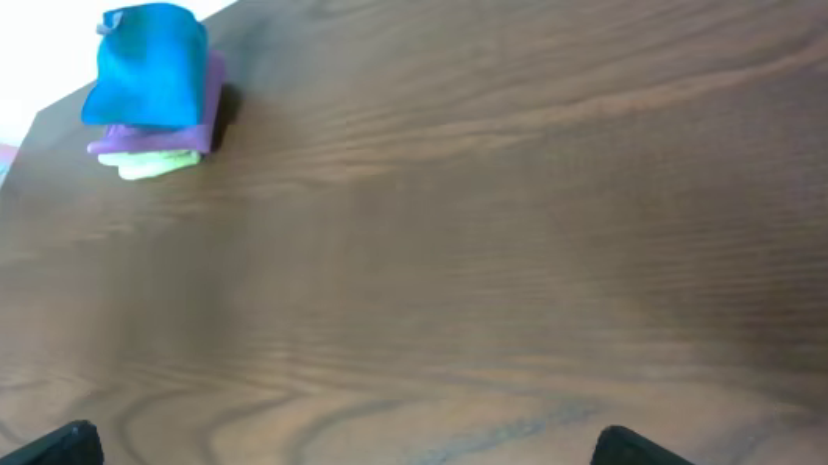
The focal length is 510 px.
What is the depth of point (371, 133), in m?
0.43
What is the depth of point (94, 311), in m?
0.57
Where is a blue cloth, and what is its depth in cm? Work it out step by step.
Location: (147, 94)
Edges: (99, 62), (207, 67)
Span in pixels = sqrt((207 - 99)^2 + (67 - 62)^2) = 108 px
Real span ≈ 11.2 cm
Depth = focal length * real span / span in pixels = 510 * 11.2 / 108 = 52.9 cm
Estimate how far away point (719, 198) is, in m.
0.26
